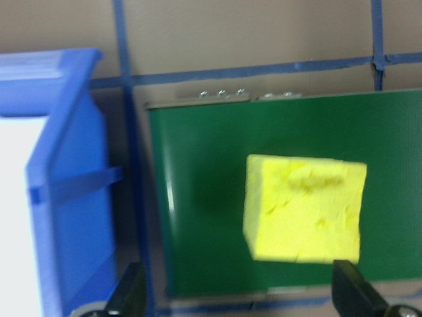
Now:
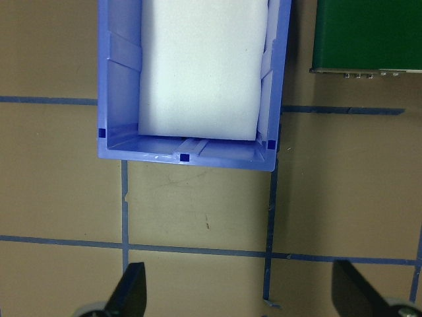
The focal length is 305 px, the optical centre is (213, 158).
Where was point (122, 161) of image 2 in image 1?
out of view
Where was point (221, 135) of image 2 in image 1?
out of view
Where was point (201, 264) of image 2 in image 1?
out of view
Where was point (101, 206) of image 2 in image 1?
out of view
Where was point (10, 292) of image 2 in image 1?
out of view
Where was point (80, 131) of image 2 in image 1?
out of view
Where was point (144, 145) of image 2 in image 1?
out of view
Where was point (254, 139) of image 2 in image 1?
out of view
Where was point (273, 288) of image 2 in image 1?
out of view
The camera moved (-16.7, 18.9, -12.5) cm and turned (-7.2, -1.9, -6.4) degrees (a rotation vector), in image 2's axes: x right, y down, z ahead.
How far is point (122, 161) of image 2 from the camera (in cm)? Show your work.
Same point in image 1: out of view, so can't triangulate
Depth ~ 49.2 cm
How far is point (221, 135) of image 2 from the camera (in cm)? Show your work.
Same point in image 1: out of view, so can't triangulate
Depth ~ 44.1 cm
